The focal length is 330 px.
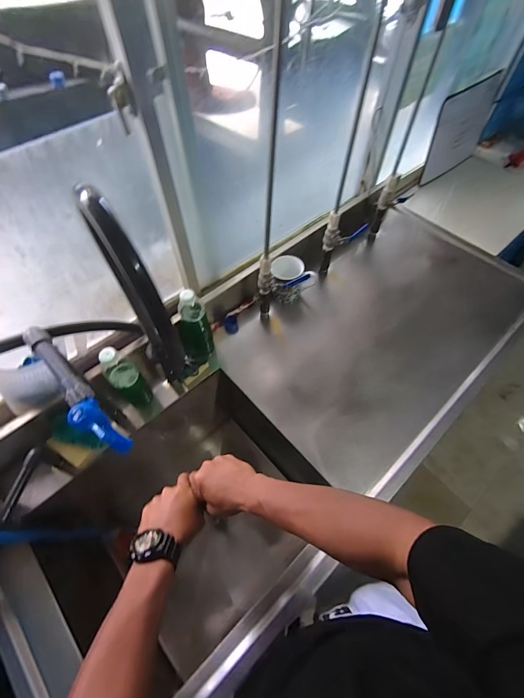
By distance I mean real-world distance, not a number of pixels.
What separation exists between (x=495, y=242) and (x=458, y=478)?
3.514 ft

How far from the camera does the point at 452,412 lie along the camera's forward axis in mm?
781

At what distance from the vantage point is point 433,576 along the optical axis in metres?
0.29

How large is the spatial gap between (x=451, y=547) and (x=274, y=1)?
1888 mm

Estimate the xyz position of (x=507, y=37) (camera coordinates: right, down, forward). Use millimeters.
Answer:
(828, -1052, 1114)

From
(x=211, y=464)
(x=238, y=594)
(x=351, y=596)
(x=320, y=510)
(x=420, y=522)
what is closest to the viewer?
(x=420, y=522)

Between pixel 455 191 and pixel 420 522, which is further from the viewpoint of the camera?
pixel 455 191

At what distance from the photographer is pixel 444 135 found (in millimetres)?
1188

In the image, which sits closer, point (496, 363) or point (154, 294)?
point (154, 294)

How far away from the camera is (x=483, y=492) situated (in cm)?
143.5

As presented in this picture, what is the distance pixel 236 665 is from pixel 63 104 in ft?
3.11

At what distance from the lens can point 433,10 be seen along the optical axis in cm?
74.7

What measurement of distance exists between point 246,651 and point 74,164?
0.88 meters

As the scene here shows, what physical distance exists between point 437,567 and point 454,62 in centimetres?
130.0

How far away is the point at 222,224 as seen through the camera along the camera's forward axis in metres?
0.84

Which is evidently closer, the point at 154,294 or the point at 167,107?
the point at 154,294

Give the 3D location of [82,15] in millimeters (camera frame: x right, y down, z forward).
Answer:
(-253, -470, 465)

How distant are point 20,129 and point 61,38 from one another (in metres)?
0.14

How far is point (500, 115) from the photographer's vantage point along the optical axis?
4.536 feet

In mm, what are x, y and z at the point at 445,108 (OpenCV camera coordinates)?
(612, -802, 1102)

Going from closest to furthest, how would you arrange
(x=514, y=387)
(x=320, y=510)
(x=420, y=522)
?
(x=420, y=522) < (x=320, y=510) < (x=514, y=387)

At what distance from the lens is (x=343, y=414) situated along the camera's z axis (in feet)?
2.55

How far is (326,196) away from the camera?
3.343 ft
